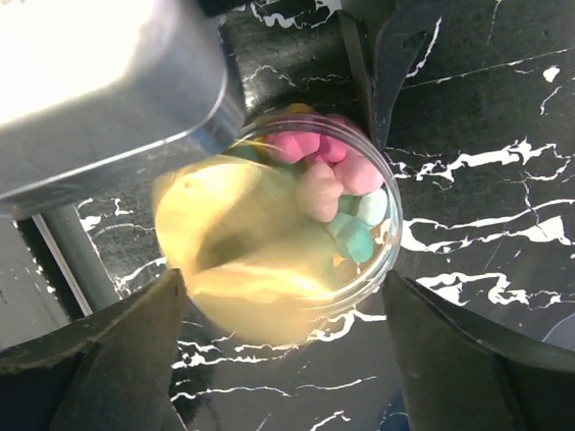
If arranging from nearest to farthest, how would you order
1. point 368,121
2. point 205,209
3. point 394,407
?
point 205,209 < point 368,121 < point 394,407

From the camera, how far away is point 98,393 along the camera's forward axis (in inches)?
3.16

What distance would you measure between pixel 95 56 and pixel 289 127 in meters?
0.121

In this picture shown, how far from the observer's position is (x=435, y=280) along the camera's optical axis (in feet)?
0.749

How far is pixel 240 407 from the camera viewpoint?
0.927 ft

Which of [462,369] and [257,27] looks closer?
[462,369]

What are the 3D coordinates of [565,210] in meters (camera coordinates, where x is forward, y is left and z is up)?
(0.205, -0.145, 0.003)

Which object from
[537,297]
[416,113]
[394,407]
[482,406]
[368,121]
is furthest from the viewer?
[394,407]

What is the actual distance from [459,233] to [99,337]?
0.188 m

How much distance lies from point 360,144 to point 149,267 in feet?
0.500

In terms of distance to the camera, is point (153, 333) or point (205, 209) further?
point (205, 209)

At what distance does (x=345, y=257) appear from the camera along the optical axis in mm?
156

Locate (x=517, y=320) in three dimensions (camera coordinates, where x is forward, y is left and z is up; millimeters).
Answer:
(233, -137, -62)

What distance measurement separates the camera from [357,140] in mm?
162

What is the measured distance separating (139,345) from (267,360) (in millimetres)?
175

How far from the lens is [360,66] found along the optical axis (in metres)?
0.148

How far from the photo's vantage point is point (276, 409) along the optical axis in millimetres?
280

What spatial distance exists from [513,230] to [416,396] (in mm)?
141

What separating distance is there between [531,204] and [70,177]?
8.70 inches

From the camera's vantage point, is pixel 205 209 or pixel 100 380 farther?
pixel 205 209

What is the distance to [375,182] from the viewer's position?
166 millimetres

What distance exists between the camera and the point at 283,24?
185mm

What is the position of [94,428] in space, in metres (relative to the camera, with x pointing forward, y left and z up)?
(0.078, 0.039, -0.043)
